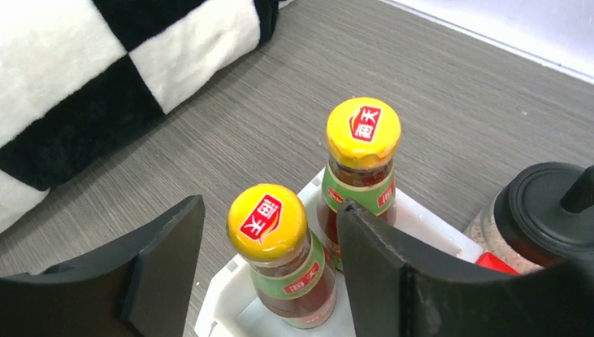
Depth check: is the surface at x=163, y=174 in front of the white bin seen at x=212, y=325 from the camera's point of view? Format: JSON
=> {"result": false}
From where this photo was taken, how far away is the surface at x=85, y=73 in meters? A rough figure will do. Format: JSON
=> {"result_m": 0.30}
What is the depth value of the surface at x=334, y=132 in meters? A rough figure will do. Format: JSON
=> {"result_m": 0.16}
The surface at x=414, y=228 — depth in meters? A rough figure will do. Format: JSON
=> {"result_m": 0.26}
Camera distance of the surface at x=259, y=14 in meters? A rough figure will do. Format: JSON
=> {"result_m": 0.40}
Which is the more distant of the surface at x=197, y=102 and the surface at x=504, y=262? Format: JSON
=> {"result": "surface at x=197, y=102"}
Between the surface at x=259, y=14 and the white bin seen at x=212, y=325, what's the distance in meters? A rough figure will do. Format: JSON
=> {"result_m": 0.33}
